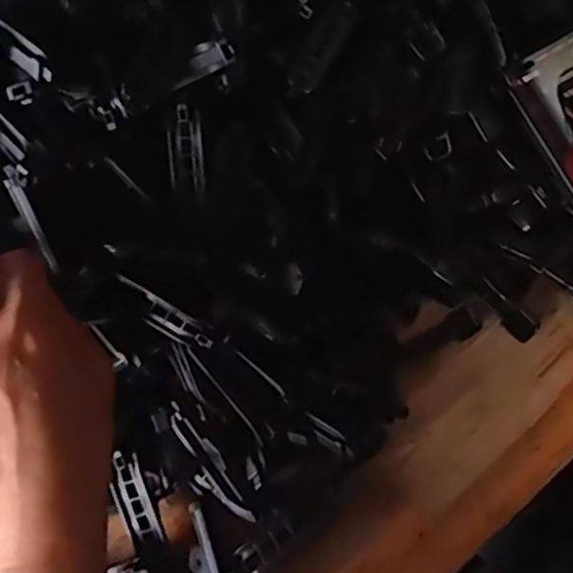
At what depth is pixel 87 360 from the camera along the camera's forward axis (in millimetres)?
275

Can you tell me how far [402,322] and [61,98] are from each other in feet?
0.76

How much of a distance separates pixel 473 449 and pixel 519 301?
0.09 m

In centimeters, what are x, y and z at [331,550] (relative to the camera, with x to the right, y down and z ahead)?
(2.6, 14.1, 35.7)

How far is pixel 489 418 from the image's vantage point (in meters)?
0.37

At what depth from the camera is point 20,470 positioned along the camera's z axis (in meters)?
0.25

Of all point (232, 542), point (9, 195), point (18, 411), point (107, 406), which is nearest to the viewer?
point (18, 411)

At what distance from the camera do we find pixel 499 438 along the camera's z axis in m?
0.36

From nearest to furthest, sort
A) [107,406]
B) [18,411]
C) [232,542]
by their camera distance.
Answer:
[18,411] → [107,406] → [232,542]

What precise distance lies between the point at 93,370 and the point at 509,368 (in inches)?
9.40

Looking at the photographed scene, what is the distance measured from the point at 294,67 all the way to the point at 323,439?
8.31 inches

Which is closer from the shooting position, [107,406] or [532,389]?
[107,406]

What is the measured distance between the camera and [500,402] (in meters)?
0.37

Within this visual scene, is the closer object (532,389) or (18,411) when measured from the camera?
(18,411)

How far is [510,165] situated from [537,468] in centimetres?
18.0

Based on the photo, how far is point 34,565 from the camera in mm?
245

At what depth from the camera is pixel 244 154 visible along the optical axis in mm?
338

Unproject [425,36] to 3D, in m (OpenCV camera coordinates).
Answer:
(0.084, -0.150, 0.345)

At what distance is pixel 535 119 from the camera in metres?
0.37

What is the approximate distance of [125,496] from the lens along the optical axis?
1.159 feet

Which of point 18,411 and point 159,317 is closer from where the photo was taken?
point 18,411

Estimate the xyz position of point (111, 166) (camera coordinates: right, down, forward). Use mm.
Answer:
(-93, -65, 329)

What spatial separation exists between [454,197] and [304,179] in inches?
3.90
